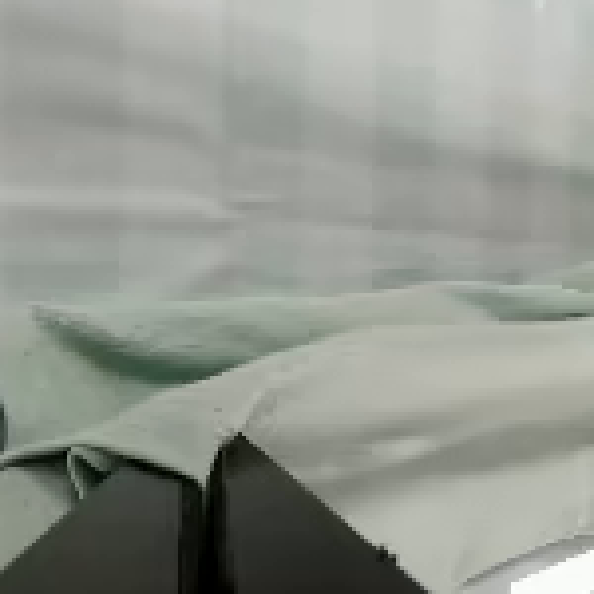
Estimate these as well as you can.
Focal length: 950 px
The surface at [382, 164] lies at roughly 364 mm from the camera.
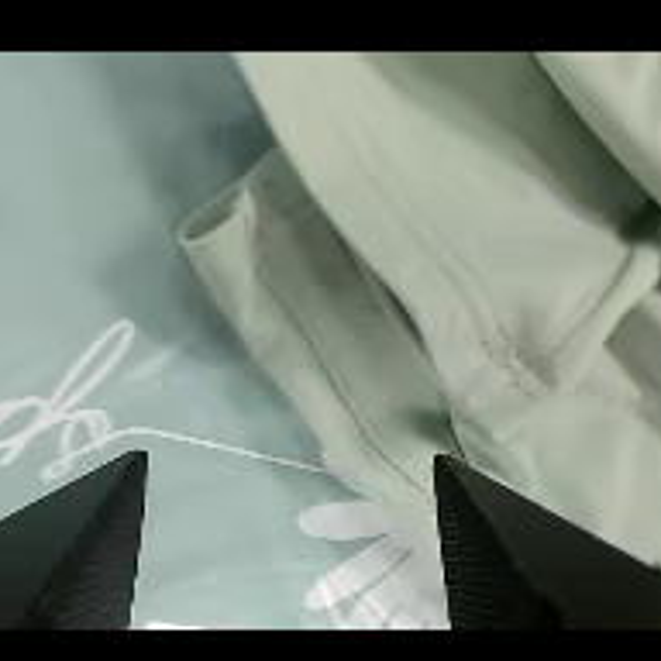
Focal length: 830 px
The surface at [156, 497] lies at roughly 222 mm from the camera.
